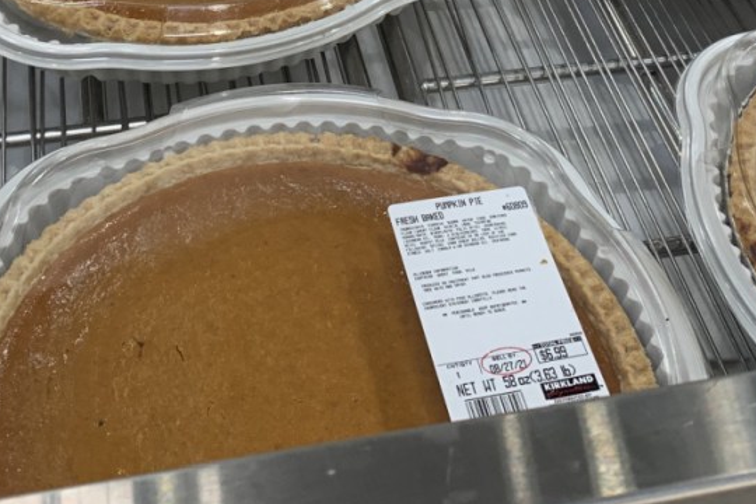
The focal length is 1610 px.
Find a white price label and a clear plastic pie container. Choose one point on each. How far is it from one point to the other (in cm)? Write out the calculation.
White price label: at (492, 304), depth ≈ 69.0 cm
Clear plastic pie container: at (244, 121), depth ≈ 78.8 cm
Offset across the image ≈ 14.1 cm
Depth offset = 78.8 − 69.0 = 9.8 cm
Straight-line distance = √(offset across the image² + depth offset²) = √(14.1² + 9.8²) = 17.2 cm
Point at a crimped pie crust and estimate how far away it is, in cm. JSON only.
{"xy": [207, 163], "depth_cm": 76.6}
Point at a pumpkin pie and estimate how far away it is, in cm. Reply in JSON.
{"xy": [221, 318], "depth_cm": 70.4}
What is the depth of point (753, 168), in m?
0.794
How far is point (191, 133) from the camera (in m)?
0.780
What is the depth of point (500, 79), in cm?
89.6
